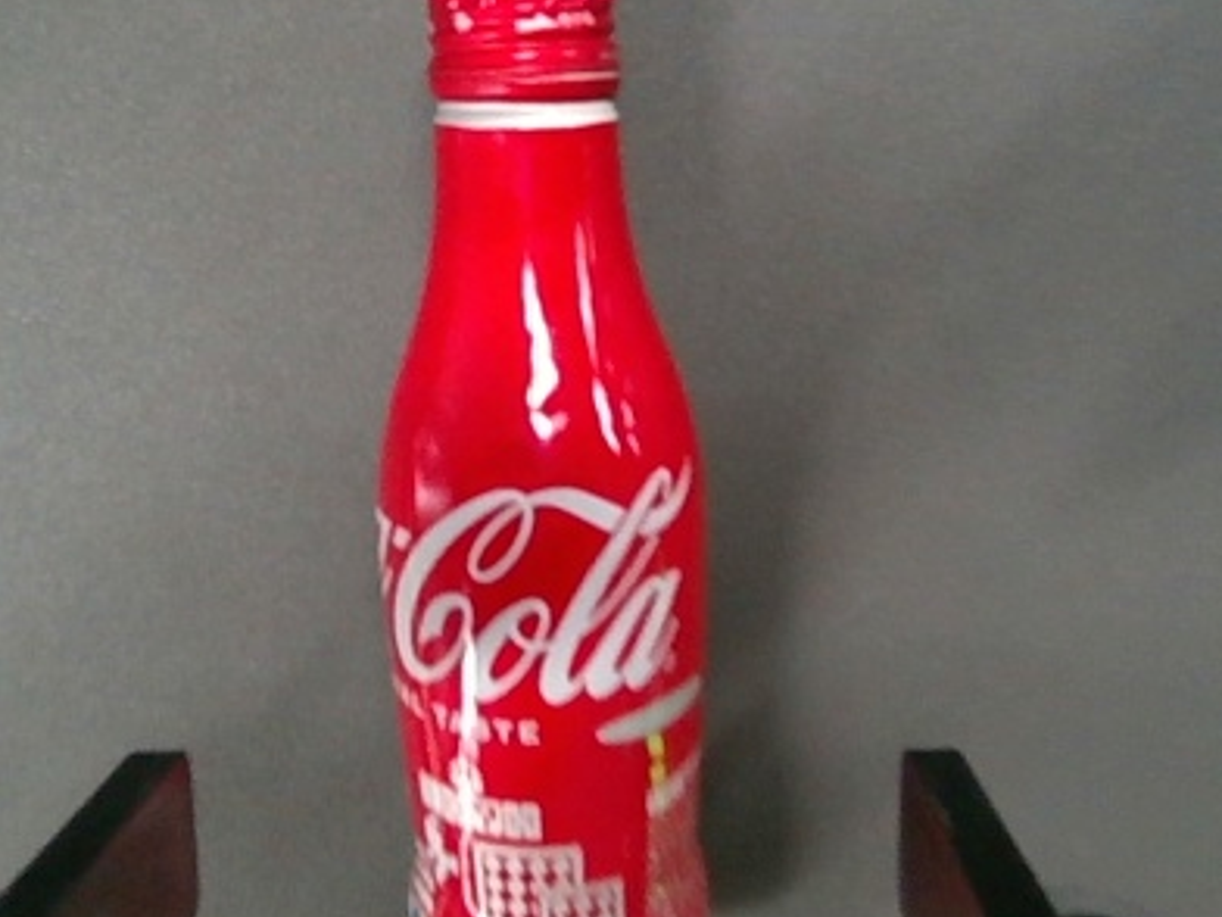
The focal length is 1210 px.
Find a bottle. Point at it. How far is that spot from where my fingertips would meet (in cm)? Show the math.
Where the fingertips would meet: at (534, 773), depth ~ 15.5 cm
Bottle: at (543, 516), depth ~ 16.2 cm
Ahead = object depth - fingertip depth = 16.2 - 15.5 = 0.7 cm
Right of the fingertips ~ 0.1 cm
Down from the fingertips ~ -3.2 cm
Total distance = sqrt(ahead**2 + right**2 + down**2) = sqrt(0.7**2 + 0.1**2 + (-3.2)**2) = 3.3 cm
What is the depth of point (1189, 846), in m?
0.232
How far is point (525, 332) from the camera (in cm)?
16.3
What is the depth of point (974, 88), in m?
0.204
